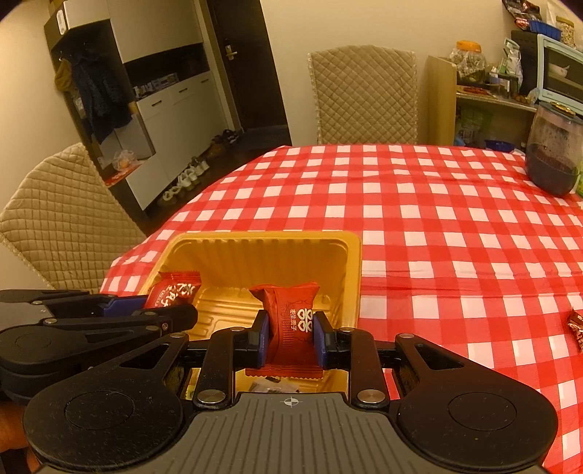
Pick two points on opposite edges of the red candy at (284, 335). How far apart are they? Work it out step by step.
Real size ≈ 4.8 cm
Edges: (284, 287), (284, 376)
Size in pixels = 376 - 287 = 89 px
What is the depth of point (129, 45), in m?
1.392
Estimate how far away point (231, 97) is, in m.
2.796
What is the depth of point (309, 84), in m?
1.152
